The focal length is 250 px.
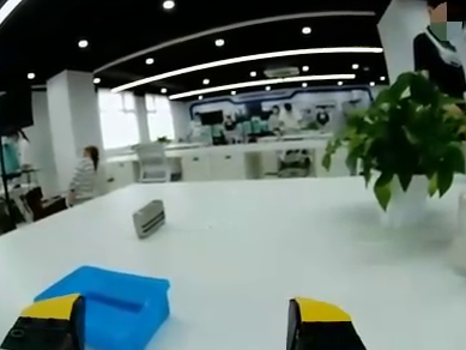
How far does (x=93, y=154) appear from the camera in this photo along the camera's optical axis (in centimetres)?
218.2

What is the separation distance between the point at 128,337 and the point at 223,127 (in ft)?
16.006

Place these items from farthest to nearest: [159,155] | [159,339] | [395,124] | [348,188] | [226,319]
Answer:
[159,155], [348,188], [395,124], [226,319], [159,339]

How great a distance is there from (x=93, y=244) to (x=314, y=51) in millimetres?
5086

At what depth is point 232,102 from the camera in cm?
540.5

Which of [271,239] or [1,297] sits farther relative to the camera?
[271,239]

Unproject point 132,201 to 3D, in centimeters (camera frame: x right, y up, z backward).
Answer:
(-39.8, -10.9, -94.8)

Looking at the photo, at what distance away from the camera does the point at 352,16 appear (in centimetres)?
323.5

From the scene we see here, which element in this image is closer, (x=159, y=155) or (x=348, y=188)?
(x=348, y=188)

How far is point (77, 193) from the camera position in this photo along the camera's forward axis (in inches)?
77.26

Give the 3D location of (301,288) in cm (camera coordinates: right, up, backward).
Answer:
(11.2, -17.2, -35.6)

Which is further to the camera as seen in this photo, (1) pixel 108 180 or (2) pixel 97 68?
(2) pixel 97 68

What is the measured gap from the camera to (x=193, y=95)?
5.268 meters

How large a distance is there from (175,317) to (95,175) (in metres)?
2.224

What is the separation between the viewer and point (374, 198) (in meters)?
0.727

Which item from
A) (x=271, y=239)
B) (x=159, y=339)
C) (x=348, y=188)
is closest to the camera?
(x=159, y=339)

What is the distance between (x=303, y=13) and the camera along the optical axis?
310.5 centimetres

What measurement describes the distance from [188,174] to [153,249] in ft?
8.256

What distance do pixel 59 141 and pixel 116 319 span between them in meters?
4.466

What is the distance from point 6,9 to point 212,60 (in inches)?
154.07

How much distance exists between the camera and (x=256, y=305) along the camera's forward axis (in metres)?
0.328

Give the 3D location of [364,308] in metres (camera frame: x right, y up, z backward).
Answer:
(0.191, -0.178, -0.281)

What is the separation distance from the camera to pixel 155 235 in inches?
23.89
